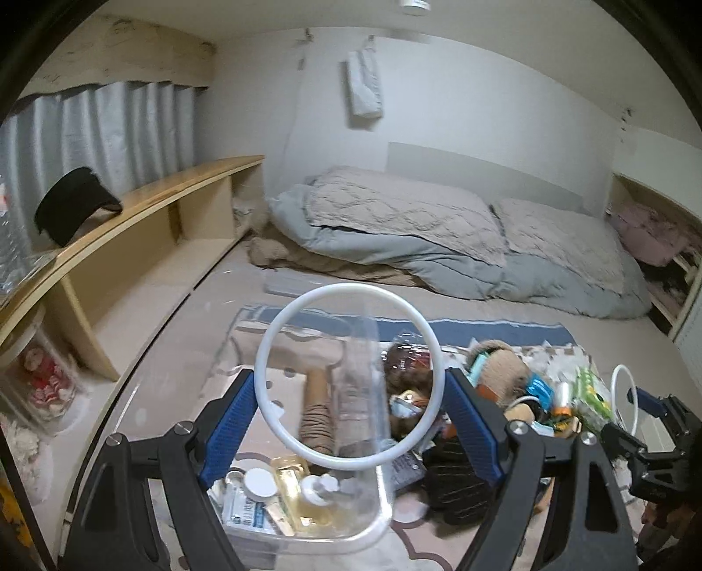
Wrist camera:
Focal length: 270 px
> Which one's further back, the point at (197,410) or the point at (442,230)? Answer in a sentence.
Of the point at (197,410) and the point at (442,230), the more remote from the camera is the point at (442,230).
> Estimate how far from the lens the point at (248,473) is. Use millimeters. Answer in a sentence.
The camera's distance to the point at (248,473) comes out to 291 millimetres.
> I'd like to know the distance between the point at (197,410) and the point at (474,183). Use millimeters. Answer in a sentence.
In the real scene, the point at (197,410) and the point at (474,183) are separated by 1277 millimetres, point to point.
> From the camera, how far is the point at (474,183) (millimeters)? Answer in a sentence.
From where the picture was taken, the point at (474,183) is about 1039 millimetres away.
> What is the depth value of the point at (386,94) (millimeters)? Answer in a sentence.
In this image, the depth of the point at (386,94) is roughly 863 millimetres.
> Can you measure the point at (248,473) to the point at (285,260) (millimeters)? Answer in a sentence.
From the point at (248,473) to the point at (285,260) it is 643 millimetres.
